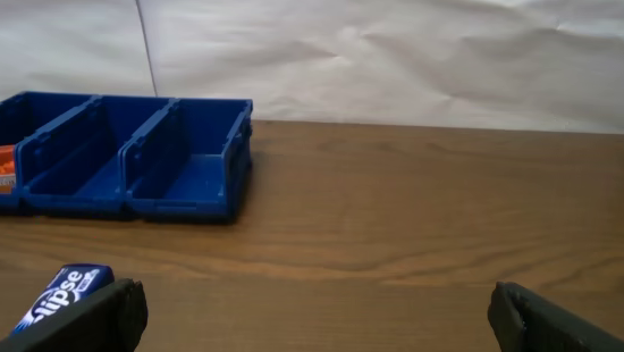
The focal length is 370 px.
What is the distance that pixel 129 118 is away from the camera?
48.1 centimetres

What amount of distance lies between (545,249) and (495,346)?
0.461 feet

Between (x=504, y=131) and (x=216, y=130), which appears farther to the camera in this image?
(x=504, y=131)

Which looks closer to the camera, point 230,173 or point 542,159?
point 230,173

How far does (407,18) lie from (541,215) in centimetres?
30.8

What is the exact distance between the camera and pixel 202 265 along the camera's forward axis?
33.6 cm

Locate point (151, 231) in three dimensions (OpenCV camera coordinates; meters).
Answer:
(-0.160, 0.055, 0.376)

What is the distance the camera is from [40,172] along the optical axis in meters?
0.374

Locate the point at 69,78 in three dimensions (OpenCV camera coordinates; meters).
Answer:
(-0.381, -0.153, 0.589)

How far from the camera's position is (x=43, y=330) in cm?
7.0

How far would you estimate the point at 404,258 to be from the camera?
34.6 centimetres

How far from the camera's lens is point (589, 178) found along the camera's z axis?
47.1 centimetres

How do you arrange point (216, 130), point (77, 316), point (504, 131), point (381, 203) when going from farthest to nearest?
point (504, 131)
point (216, 130)
point (381, 203)
point (77, 316)

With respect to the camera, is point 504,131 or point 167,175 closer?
point 167,175

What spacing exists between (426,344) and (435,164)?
283mm

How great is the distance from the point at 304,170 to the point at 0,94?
533mm

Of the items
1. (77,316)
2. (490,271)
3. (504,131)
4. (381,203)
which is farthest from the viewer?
(504,131)

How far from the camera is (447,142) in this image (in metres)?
0.555

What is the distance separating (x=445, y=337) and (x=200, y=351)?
178 mm

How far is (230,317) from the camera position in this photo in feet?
0.947

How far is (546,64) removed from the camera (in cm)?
53.1

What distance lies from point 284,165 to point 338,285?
216 millimetres

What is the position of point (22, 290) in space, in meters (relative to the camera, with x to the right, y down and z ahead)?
(-0.237, 0.093, 0.310)
